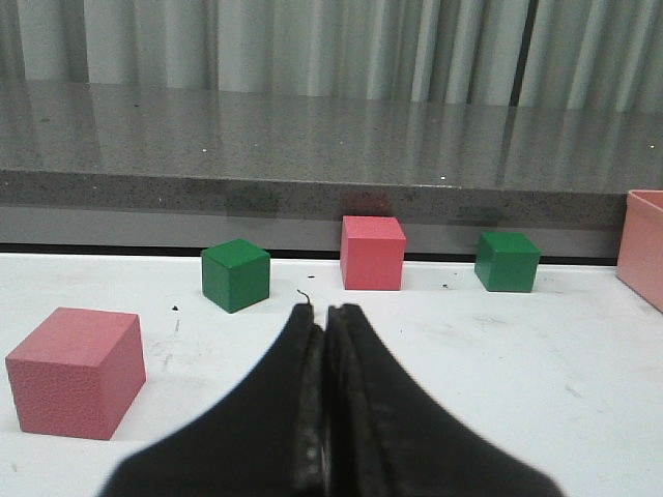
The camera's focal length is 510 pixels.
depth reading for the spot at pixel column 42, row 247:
22.8 inches
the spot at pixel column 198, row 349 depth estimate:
16.8 inches
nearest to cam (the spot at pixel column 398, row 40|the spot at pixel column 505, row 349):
the spot at pixel column 505, row 349
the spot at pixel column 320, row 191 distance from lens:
22.2 inches
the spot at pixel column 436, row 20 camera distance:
44.0 inches
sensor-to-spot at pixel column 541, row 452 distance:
13.5 inches
